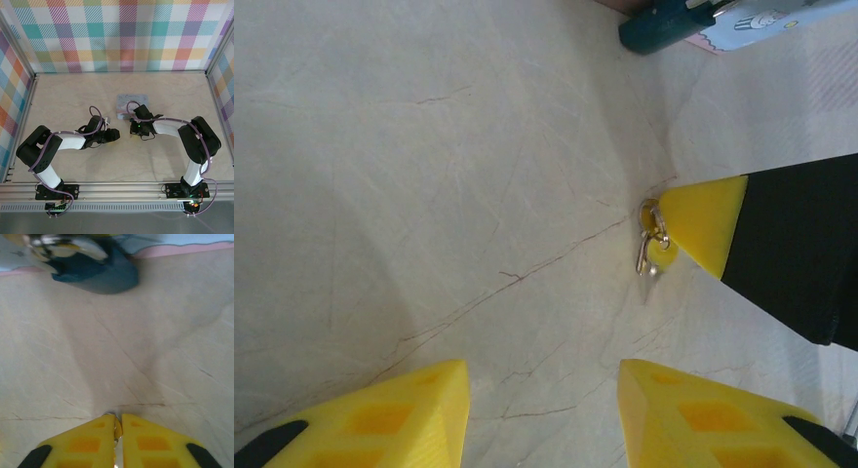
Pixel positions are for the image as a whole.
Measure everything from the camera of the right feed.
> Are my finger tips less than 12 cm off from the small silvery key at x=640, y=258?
Yep
